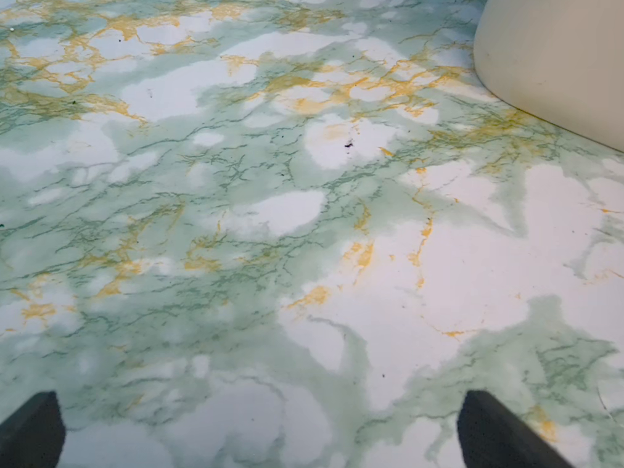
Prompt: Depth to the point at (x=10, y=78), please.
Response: 23.9 cm

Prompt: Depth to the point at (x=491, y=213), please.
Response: 23.8 cm

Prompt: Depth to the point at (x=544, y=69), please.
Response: 26.0 cm

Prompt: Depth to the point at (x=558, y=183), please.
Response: 25.7 cm

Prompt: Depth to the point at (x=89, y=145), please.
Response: 22.1 cm

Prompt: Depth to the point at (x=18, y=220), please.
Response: 19.0 cm

